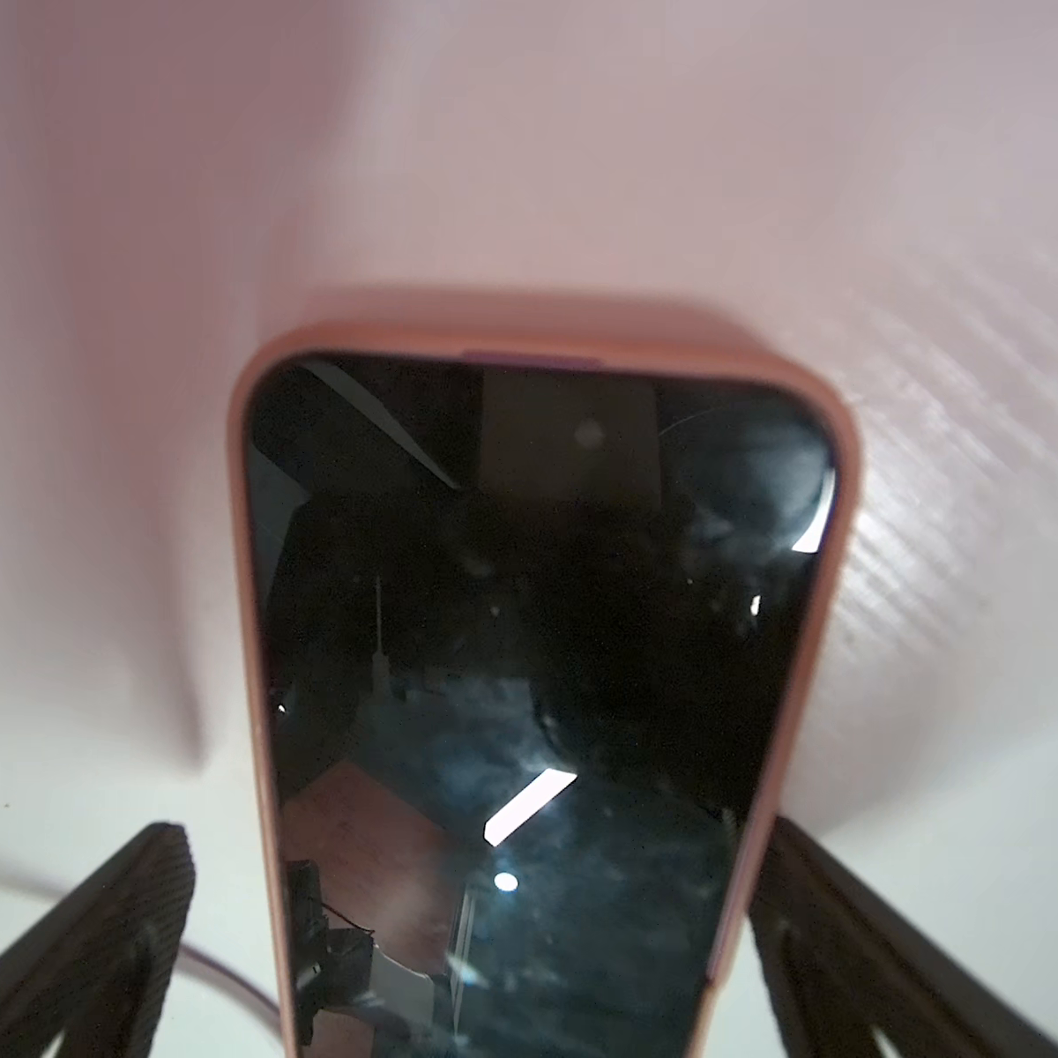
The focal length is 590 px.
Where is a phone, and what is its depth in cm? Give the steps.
Position in the image: (541, 534)
Opposite edges: (249, 692), (804, 692)
Span in the image = 804 - 249 = 555 px
Real span ≈ 7.8 cm
Distance from the camera = focal length × real span / span in the image = 590 × 7.8 / 555 = 8.3 cm
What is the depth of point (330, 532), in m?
0.081
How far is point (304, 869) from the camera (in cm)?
9.9
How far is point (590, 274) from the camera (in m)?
0.071
